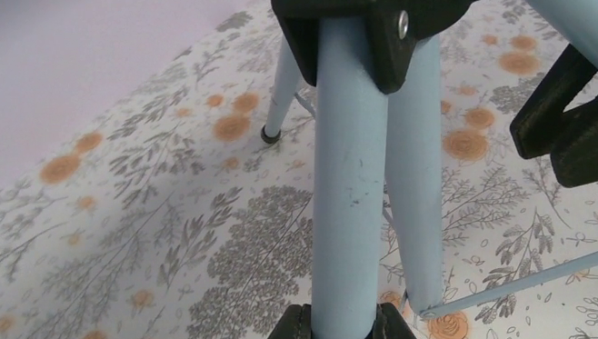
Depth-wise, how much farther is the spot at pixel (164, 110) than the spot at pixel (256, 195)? About 106 millimetres.
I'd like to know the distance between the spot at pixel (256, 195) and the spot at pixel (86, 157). About 202 millimetres.
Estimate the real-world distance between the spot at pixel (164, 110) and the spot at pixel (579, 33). About 438 millimetres.
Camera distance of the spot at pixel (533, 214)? About 300 millimetres.
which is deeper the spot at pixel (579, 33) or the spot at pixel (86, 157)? The spot at pixel (86, 157).
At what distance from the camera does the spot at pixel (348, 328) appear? About 75 millimetres.
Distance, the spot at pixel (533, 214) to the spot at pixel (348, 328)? About 288 millimetres.
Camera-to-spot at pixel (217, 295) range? About 302 millimetres.
